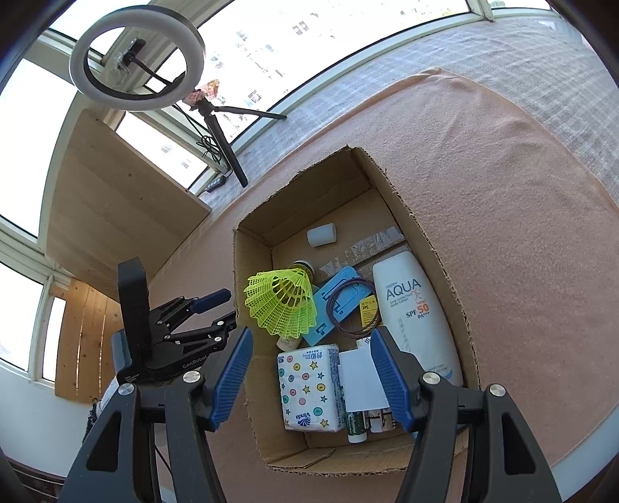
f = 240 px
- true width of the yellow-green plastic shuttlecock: 6 centimeters
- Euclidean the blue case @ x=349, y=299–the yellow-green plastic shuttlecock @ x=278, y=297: 6 centimeters
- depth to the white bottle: 16 centimeters
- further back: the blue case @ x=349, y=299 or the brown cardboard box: the brown cardboard box
